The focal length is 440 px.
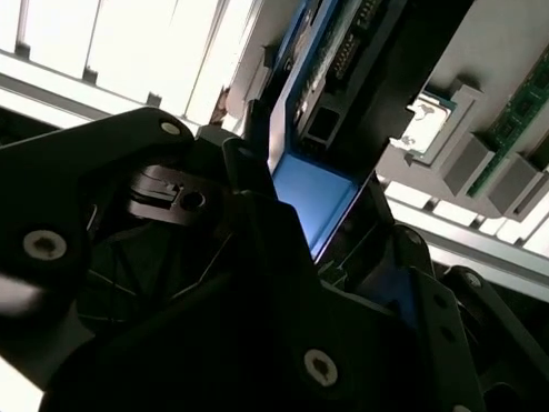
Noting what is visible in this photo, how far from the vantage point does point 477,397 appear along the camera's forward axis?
0.246ft

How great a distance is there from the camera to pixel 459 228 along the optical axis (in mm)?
318

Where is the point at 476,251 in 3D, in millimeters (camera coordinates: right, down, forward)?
(153, 34, 336)

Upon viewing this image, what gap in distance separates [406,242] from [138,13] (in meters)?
0.201

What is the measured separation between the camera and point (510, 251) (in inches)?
13.04

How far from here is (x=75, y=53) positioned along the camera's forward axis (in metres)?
0.250

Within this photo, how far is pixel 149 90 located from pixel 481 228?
0.249 m

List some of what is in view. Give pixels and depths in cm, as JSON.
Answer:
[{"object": "disk", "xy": [309, 192], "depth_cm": 11.7}]

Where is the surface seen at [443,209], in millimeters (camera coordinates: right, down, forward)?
(120, 2, 311)

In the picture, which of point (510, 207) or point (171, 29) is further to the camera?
point (510, 207)

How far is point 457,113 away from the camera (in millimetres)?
254

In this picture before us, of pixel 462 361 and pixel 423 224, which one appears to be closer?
pixel 462 361

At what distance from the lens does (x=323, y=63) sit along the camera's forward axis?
10.9 centimetres

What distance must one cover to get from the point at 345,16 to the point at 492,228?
0.866 feet

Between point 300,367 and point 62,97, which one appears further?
point 62,97

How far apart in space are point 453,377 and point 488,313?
0.129ft

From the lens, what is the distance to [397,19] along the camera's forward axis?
0.090 metres

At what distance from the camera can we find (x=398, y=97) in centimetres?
10.1
